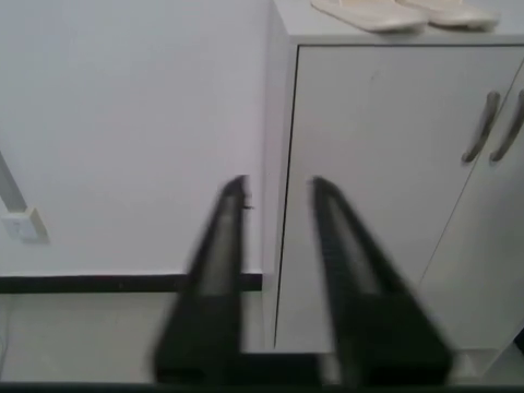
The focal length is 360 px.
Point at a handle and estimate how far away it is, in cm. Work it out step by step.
Pixel: (468, 156)
Endpoints: (469, 162), (497, 92)
Apparent span = sqrt((497 - 469)^2 + (162 - 92)^2) = 75 px
True span ≈ 9.9 cm
Depth = focal length * true span / apparent span = 360 * 9.9 / 75 = 47.5 cm
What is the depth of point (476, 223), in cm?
58.7
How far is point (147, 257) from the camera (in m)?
1.015
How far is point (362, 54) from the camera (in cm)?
40.7
